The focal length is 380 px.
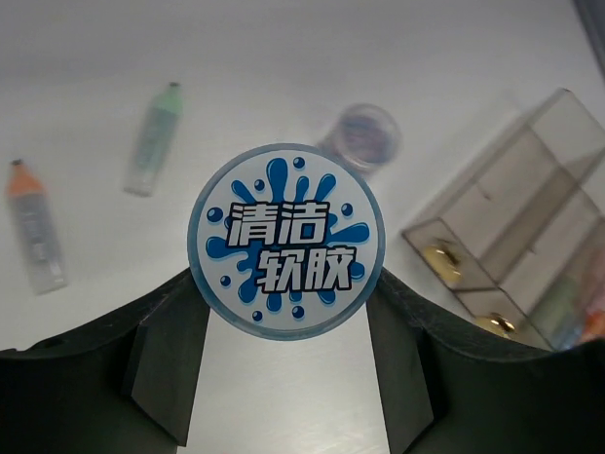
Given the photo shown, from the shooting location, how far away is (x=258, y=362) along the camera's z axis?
314mm

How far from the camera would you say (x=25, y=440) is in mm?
55

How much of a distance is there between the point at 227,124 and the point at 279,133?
0.05 meters

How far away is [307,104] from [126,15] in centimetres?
18.4

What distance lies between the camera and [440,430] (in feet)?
0.23

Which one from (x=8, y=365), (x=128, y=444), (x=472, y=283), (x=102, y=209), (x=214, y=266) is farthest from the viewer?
(x=472, y=283)

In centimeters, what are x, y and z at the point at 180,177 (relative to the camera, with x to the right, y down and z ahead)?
(-10.5, -4.2, 32.8)

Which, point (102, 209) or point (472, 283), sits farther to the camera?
point (472, 283)

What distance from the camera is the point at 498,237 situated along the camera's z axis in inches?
15.78

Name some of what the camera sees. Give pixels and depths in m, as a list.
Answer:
- round blue-white tub (286, 240): 0.114 m

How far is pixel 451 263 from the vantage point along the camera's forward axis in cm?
33.0

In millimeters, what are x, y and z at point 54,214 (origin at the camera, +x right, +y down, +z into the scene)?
(-195, -9, 297)

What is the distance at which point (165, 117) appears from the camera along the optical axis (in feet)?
1.08

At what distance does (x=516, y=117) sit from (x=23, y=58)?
0.50 meters

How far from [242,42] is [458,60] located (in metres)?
0.25

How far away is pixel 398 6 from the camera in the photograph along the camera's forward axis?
1.420 feet

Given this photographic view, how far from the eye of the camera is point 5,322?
274 millimetres
